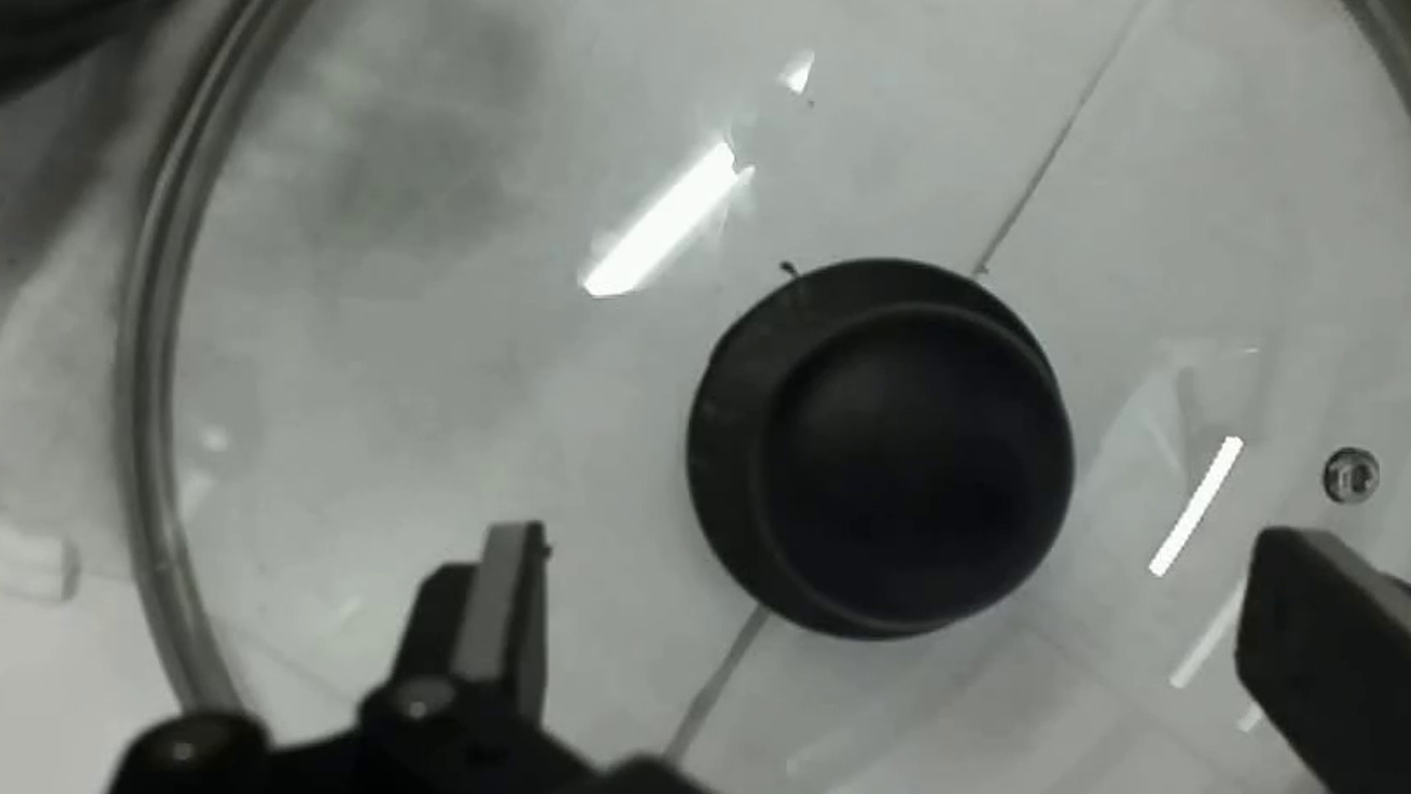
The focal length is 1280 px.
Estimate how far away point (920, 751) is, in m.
0.24
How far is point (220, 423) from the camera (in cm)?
23.3
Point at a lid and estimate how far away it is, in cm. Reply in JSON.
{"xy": [822, 210], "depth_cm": 23.4}
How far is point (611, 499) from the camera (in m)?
0.24
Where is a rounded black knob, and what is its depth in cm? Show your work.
Position in the image: (876, 433)
Endpoints: (694, 504), (1058, 395)
Span in pixels = sqrt((1058 - 694)^2 + (504 - 395)^2) = 380 px
True span: about 6.0 cm
Distance from the camera = focal length * true span / span in pixels = 1280 * 6.0 / 380 = 20.2 cm
